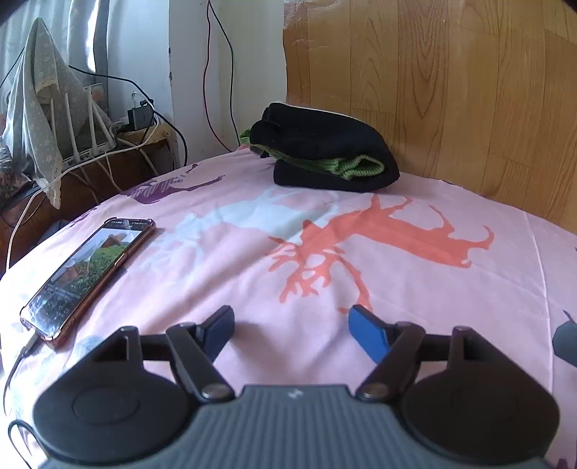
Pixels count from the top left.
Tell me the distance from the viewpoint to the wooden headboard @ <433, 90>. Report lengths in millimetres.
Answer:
347 millimetres
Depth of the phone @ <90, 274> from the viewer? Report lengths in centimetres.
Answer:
16.7 centimetres
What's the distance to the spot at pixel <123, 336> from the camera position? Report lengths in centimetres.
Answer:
7.9 centimetres
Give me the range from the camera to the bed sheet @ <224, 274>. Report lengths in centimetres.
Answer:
18.3 centimetres
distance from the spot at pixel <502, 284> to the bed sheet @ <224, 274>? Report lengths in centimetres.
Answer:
22.1 centimetres
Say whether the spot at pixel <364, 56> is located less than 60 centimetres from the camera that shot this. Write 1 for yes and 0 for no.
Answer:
1
